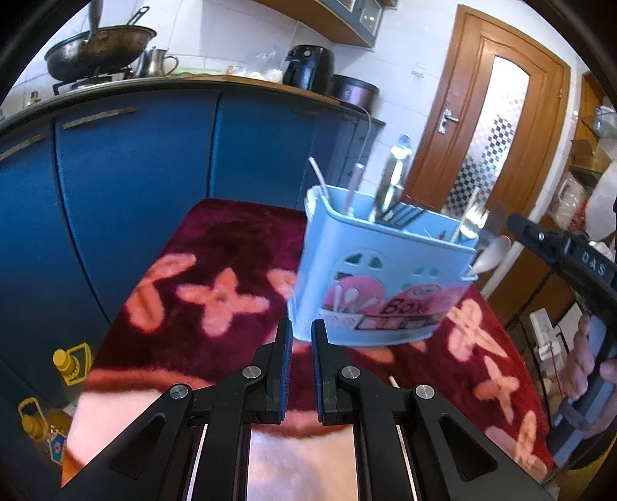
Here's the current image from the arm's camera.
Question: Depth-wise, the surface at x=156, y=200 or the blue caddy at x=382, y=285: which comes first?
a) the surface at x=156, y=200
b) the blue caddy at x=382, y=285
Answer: b

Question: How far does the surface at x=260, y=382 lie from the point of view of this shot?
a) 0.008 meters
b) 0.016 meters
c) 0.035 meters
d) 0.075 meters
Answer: d

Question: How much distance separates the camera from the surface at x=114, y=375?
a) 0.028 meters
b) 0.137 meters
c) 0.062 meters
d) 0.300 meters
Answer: b

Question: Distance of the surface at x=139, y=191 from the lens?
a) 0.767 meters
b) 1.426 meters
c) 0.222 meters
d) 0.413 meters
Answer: d

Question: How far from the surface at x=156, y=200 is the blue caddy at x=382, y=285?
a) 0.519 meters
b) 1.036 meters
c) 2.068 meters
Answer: a

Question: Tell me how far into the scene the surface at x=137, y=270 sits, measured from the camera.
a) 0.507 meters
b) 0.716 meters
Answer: a

